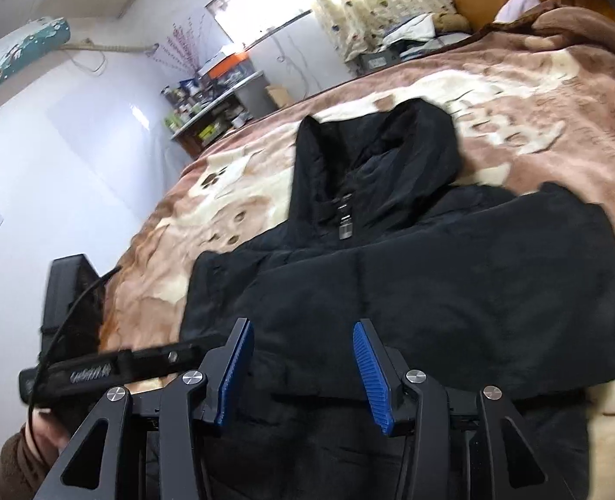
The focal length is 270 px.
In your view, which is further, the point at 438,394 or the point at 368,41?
the point at 368,41

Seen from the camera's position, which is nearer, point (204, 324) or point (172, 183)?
point (204, 324)

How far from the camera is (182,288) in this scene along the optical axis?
510 mm

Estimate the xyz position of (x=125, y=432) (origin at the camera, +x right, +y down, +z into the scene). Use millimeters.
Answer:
(-48, 48, 47)

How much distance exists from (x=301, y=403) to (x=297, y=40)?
6.587 ft

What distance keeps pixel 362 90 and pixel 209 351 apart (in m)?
0.932

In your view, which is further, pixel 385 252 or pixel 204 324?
pixel 204 324

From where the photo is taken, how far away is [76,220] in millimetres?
1119

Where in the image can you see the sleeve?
(498, 293)

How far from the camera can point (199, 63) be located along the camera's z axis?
1612mm

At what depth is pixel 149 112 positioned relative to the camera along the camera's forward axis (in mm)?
1621

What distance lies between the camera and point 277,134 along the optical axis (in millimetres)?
877

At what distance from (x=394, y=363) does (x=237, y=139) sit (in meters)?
1.185

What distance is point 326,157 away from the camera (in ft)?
1.327

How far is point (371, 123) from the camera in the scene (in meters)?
0.432

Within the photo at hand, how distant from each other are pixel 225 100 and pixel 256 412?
1.916 meters

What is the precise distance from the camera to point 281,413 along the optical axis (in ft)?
0.705

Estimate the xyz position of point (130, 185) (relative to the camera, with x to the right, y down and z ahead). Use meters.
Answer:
(-1.174, -0.441, 1.482)
